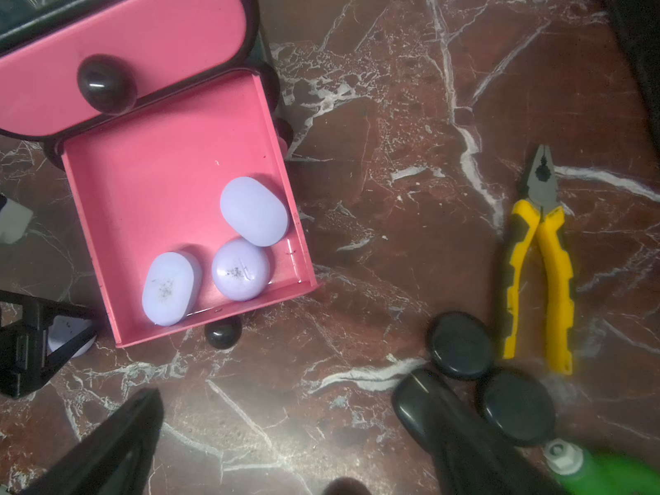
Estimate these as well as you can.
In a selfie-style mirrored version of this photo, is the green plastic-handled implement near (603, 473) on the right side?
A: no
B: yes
A
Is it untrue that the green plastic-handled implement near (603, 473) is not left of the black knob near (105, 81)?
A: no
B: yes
A
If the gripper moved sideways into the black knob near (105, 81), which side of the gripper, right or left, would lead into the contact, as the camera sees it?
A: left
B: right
A
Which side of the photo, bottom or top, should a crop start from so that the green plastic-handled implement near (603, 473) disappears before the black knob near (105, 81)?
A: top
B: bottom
B
